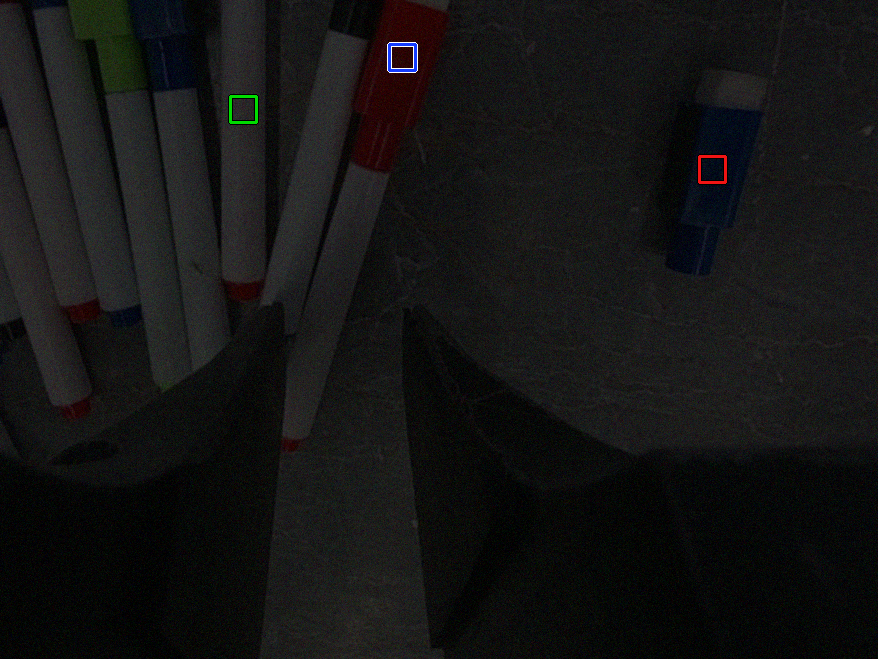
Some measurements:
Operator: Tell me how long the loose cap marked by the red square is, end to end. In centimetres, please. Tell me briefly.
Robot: Approximately 4.1 cm.
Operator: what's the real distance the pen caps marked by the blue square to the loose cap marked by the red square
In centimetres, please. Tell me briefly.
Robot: approx 6.4 cm
